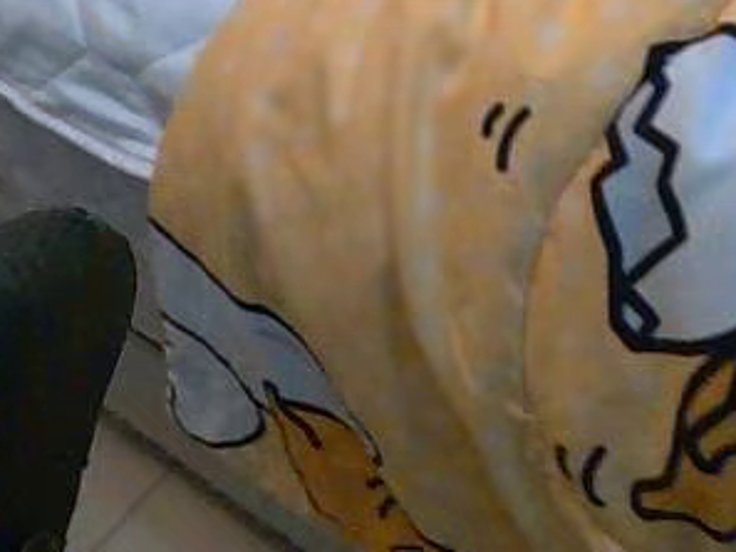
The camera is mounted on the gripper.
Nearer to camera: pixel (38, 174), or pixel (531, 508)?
Pixel (531, 508)

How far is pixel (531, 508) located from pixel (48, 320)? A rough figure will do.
About 15 inches

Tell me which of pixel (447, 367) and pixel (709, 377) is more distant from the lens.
Pixel (447, 367)

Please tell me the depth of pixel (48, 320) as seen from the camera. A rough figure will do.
About 3 inches

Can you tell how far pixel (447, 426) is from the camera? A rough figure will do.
About 18 inches

